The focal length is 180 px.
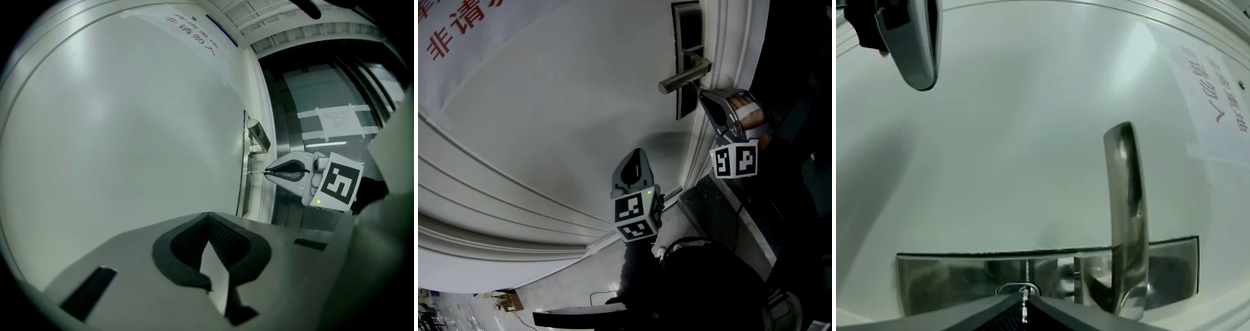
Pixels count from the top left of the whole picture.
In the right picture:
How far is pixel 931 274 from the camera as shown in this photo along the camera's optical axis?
125mm

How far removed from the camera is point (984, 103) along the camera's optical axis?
0.660ft

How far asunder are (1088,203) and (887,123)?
0.267 metres

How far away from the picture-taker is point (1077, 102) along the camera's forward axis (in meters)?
0.209

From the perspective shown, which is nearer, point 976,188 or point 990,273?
point 990,273

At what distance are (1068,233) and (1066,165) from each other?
2.67 inches

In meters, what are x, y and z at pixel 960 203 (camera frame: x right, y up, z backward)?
(-0.081, -0.035, -0.159)

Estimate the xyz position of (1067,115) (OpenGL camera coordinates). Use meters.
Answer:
(0.027, 0.056, -0.201)

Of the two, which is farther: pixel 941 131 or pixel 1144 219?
pixel 941 131

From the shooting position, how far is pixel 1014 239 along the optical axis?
15.0 cm

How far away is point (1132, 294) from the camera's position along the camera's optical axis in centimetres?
8.1

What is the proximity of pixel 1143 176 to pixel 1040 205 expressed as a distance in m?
0.118

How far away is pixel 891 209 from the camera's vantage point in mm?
151

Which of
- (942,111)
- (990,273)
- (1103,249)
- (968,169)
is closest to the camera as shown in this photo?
(990,273)

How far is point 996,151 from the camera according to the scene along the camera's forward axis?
0.592 ft

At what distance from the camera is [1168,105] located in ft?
0.731

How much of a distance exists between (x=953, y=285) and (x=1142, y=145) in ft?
0.814
